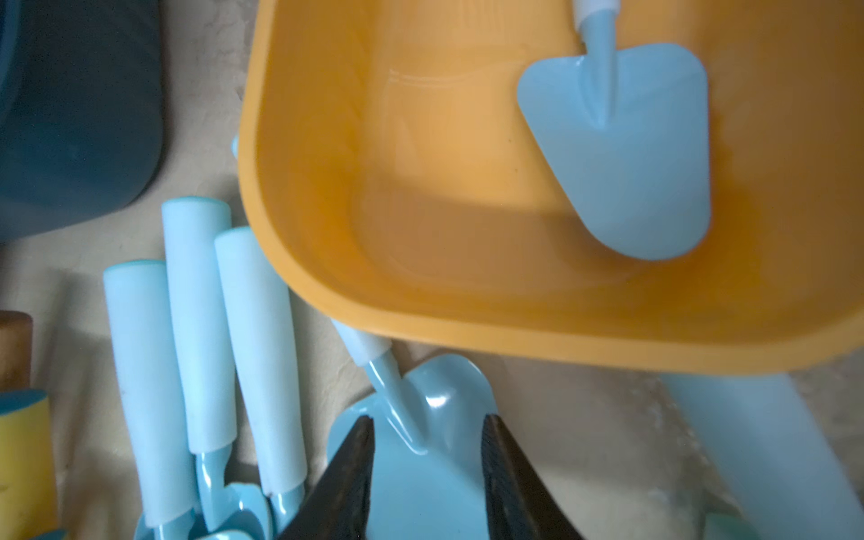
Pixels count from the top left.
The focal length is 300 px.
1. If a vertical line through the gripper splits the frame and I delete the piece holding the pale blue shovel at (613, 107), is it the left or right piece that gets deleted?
Right.
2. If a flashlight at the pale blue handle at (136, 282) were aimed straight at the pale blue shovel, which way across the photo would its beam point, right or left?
Right.
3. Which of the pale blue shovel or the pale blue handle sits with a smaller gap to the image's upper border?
The pale blue shovel.
